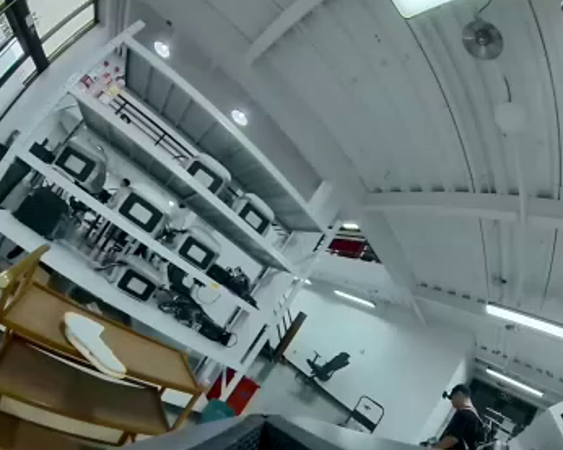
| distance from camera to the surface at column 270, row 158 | 2.67 meters. |
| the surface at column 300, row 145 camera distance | 2.60 meters. |
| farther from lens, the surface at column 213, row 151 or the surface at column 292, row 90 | The surface at column 292, row 90. |
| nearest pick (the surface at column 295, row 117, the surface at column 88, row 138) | The surface at column 88, row 138. |
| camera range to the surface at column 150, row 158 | 1.53 meters. |
